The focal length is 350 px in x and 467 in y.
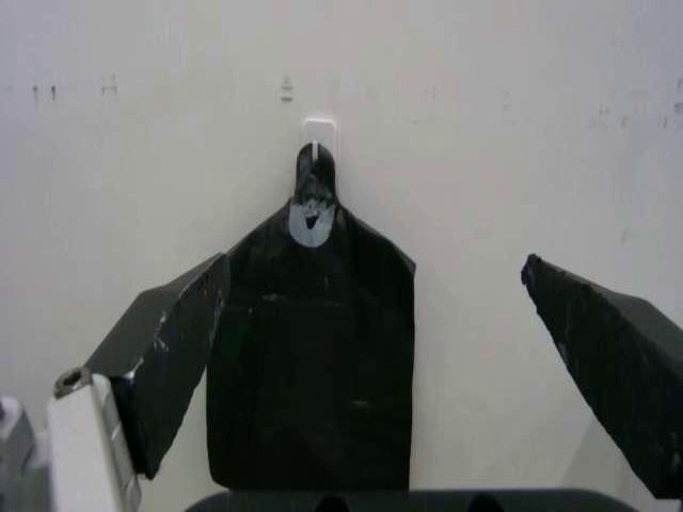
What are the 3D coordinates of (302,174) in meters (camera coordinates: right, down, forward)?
(-0.051, -0.088, 0.491)

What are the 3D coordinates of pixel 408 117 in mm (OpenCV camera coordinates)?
(102, -154, 508)

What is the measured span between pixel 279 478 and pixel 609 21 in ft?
2.275

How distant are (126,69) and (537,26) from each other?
1.998 feet

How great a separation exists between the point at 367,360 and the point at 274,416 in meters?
0.162

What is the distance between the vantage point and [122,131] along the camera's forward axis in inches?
21.37

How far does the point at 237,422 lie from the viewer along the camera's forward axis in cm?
53.5

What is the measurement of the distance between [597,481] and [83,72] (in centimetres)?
95.3

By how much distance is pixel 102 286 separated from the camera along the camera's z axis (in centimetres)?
57.8

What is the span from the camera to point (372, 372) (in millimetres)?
504

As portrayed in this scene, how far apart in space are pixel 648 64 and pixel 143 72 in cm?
73.1

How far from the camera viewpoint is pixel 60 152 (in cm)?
55.5

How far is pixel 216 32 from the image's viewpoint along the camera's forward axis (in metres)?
0.513

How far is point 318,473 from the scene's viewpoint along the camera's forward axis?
0.530 meters

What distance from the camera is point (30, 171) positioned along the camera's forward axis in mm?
563

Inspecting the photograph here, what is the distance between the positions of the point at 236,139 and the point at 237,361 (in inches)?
10.00

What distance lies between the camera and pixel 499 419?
0.553 meters

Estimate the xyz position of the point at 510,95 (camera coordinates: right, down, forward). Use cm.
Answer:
(24.7, -17.4, 49.3)
